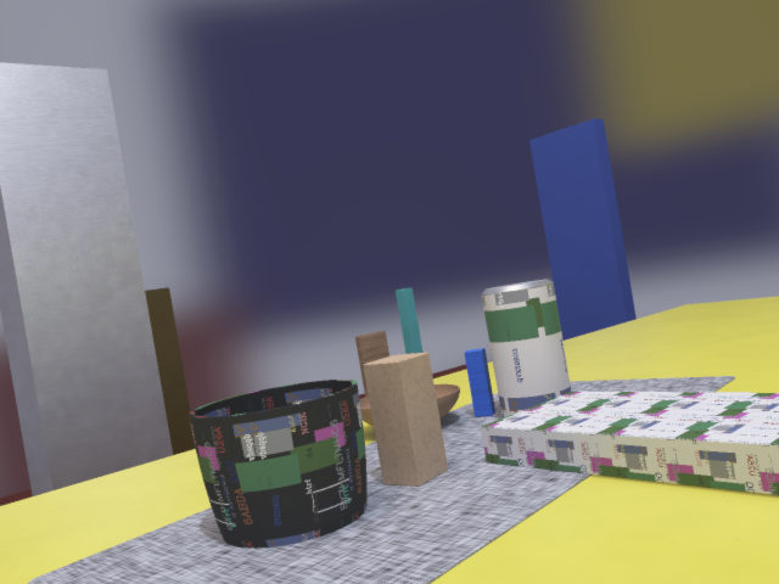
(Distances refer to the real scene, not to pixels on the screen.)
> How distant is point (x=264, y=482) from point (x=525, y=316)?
approx. 30 centimetres
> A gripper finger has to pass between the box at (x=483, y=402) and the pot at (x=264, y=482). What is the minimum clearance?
approx. 21 centimetres
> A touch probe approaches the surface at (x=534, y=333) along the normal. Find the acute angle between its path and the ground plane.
approx. 0 degrees
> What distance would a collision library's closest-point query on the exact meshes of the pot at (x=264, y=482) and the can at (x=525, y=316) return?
approx. 19 centimetres
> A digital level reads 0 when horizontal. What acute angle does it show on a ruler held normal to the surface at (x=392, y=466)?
approx. 0 degrees
